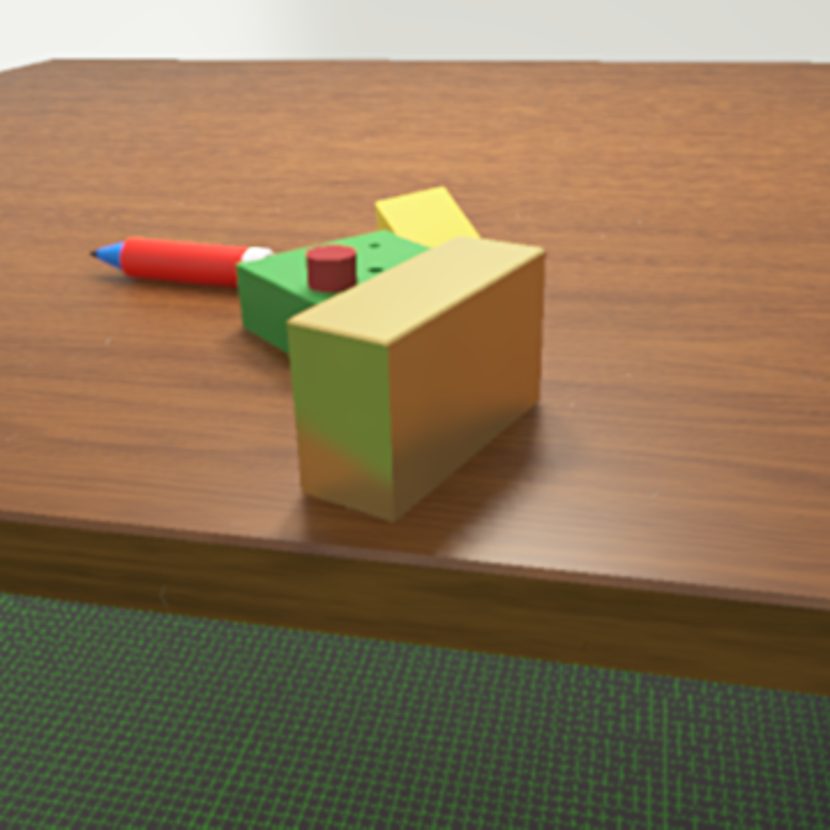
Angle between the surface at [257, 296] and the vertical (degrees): 0
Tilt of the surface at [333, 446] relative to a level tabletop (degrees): 90
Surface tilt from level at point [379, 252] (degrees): 0
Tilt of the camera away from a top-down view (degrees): 64
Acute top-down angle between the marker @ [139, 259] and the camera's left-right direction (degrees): 20
